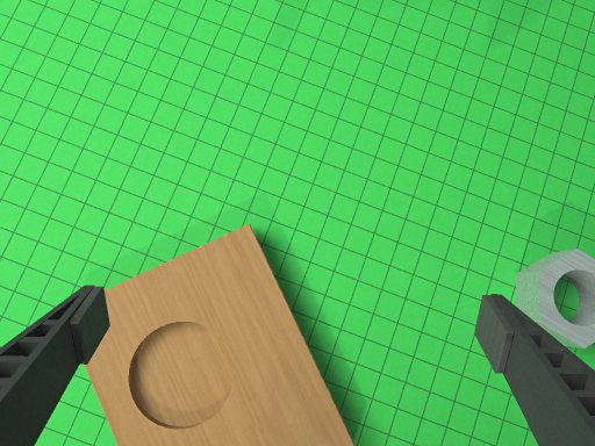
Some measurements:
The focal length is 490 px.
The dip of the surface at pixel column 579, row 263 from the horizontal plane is 1°.
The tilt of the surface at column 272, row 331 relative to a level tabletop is 0°.
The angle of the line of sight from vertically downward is 10°.
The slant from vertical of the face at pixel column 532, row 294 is 1°.
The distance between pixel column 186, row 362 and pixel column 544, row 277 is 16.4 centimetres.
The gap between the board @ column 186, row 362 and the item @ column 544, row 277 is 9.7 centimetres.
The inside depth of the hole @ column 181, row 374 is 0.5 centimetres.
